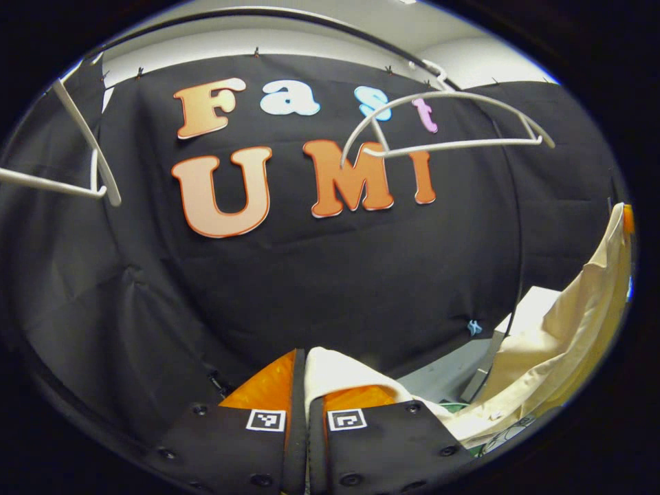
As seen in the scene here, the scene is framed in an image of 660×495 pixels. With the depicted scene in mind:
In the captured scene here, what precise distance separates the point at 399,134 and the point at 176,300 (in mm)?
1141

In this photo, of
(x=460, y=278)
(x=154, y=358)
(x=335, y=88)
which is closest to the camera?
(x=154, y=358)

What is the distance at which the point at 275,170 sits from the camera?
650 millimetres

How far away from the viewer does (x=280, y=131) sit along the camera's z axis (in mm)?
640

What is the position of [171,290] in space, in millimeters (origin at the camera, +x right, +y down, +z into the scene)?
(-545, 171, 606)

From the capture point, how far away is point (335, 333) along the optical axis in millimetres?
795

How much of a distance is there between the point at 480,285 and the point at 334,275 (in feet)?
2.982

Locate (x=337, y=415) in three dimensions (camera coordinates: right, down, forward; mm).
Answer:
(6, 74, 61)

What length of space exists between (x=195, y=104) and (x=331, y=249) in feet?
2.614

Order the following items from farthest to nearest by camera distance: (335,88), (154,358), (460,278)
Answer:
(460,278) > (335,88) > (154,358)

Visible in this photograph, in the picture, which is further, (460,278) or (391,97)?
(460,278)

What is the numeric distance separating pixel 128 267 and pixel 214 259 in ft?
1.018

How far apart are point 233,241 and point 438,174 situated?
2.929 ft

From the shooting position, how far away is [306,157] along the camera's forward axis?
680 mm

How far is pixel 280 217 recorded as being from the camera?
0.676 m

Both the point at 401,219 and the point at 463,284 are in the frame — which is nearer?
the point at 401,219

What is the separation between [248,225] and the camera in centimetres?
63.9

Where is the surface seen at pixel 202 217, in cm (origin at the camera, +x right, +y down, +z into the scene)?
(-38.9, -10.7, 58.8)

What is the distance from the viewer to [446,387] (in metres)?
0.878

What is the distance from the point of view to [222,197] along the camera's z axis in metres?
0.606

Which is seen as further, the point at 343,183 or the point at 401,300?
the point at 401,300

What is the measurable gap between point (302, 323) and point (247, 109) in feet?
2.963

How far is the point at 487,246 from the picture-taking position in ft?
3.274
